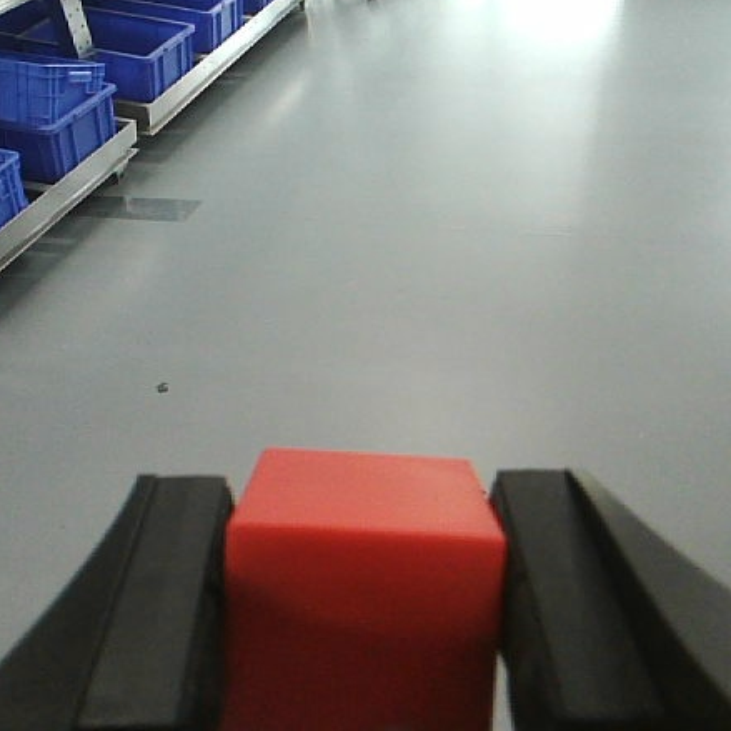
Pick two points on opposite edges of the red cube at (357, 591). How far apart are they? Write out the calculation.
Real size ≈ 3.4 cm
Endpoints: (226, 589), (501, 594)
Apparent size = √((501 - 226)² + (594 - 589)²) = 275 px
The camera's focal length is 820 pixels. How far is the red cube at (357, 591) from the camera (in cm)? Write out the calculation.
Depth = focal length · real size / apparent size = 820 · 3.4 / 275 = 10.1 cm
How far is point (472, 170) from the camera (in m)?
2.455
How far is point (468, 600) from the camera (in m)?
0.101
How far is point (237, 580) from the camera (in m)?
0.102
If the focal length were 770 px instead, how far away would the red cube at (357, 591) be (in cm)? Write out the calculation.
Depth = focal length · real size / apparent size = 770 · 3.4 / 275 = 9.5 cm
